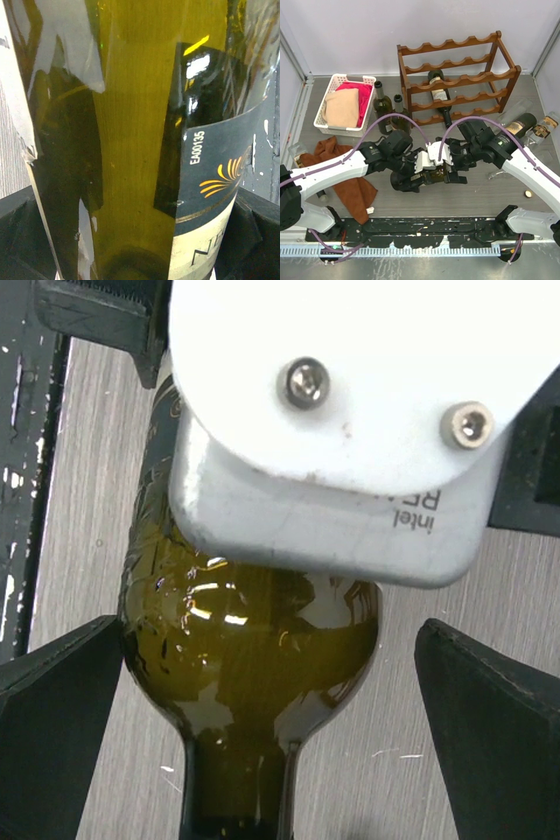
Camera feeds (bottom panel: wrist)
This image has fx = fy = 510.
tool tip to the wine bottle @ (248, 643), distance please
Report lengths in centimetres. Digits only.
4.3

